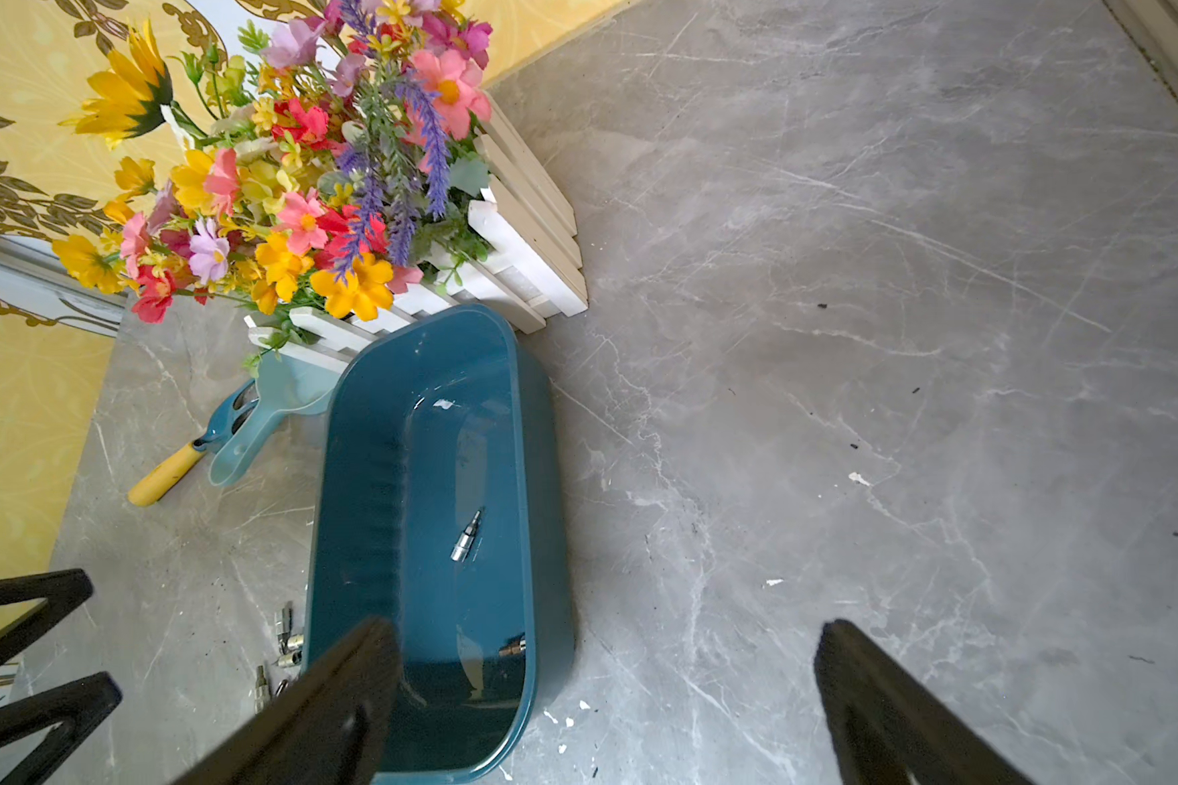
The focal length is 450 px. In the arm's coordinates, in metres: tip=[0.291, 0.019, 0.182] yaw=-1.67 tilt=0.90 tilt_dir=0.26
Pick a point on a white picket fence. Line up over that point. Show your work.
White picket fence: at (528, 280)
Going straight down, the gripper lands at: (734, 598)
Offset right in the picture: about -0.111 m
Offset up in the picture: about 0.186 m
Picture right, in the arm's axes = (cos(yaw), sin(yaw)) = (cos(-1.67), sin(-1.67)) = (-0.099, -0.995)
Picture up, in the arm's axes = (-sin(yaw), cos(yaw)) = (0.995, -0.099)
Move = offset right * picture right + offset up * picture up = -0.111 * (-0.099, -0.995) + 0.186 * (0.995, -0.099) = (0.196, 0.092) m
Goal = tip + move = (0.291, 0.019) + (0.196, 0.092) = (0.487, 0.111) m
Distance to move = sqrt(0.196^2 + 0.092^2) = 0.217 m
Lined up to begin with (within 0.02 m)? 0.217 >= 0.02, so no
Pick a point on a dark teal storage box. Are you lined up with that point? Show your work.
Dark teal storage box: at (439, 445)
Going straight down, the gripper lands at: (734, 598)
Offset right in the picture: about -0.218 m
Offset up in the picture: about 0.098 m
Picture right, in the arm's axes = (cos(yaw), sin(yaw)) = (cos(-1.67), sin(-1.67)) = (-0.099, -0.995)
Picture up, in the arm's axes = (-sin(yaw), cos(yaw)) = (0.995, -0.099)
Move = offset right * picture right + offset up * picture up = -0.218 * (-0.099, -0.995) + 0.098 * (0.995, -0.099) = (0.119, 0.207) m
Goal = tip + move = (0.291, 0.019) + (0.119, 0.207) = (0.410, 0.226) m
Distance to move = sqrt(0.119^2 + 0.207^2) = 0.239 m
Lined up (within 0.02 m)? 0.239 >= 0.02, so no
